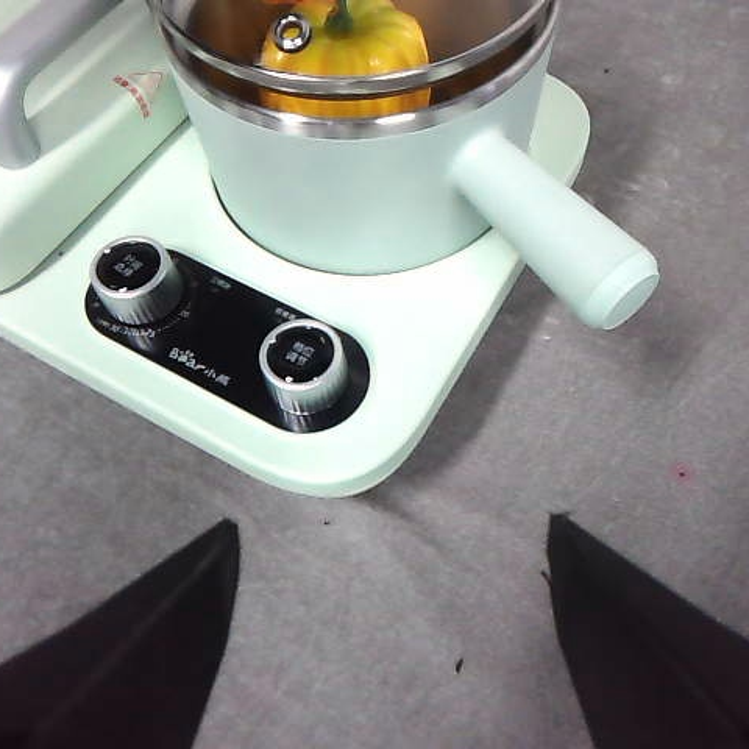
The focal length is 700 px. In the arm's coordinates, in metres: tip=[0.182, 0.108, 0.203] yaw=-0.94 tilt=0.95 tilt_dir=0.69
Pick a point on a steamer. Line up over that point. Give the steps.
Steamer: pixel (348, 188)
Spot straight below the gripper: (428, 703)
Error right in the picture ≈ -0.022 m
Error up in the picture ≈ 0.160 m
Picture right, in the arm's axes = (cos(yaw), sin(yaw)) = (cos(-0.94), sin(-0.94)) = (0.590, -0.808)
Picture up, in the arm's axes = (-sin(yaw), cos(yaw)) = (0.808, 0.590)
Move = error right × picture right + error up × picture up = -0.022 × (0.590, -0.808) + 0.160 × (0.808, 0.590) = (0.116, 0.112) m
Target = tip + move = (0.182, 0.108) + (0.116, 0.112) = (0.298, 0.220) m
Length of the move = √(0.116² + 0.112²) = 0.161 m
Lined up before the move (within 0.02 m)? 0.161 ≥ 0.02, so no
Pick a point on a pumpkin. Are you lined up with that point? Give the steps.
Pumpkin: pixel (348, 44)
Spot straight below the gripper: (428, 703)
Error right in the picture ≈ -0.025 m
Error up in the picture ≈ 0.247 m
Picture right, in the arm's axes = (cos(yaw), sin(yaw)) = (cos(-0.94), sin(-0.94)) = (0.590, -0.808)
Picture up, in the arm's axes = (-sin(yaw), cos(yaw)) = (0.808, 0.590)
Move = error right × picture right + error up × picture up = -0.025 × (0.590, -0.808) + 0.247 × (0.808, 0.590) = (0.185, 0.166) m
Target = tip + move = (0.182, 0.108) + (0.185, 0.166) = (0.367, 0.274) m
Length of the move = √(0.185² + 0.166²) = 0.249 m
Lined up (within 0.02 m)? 0.249 ≥ 0.02, so no
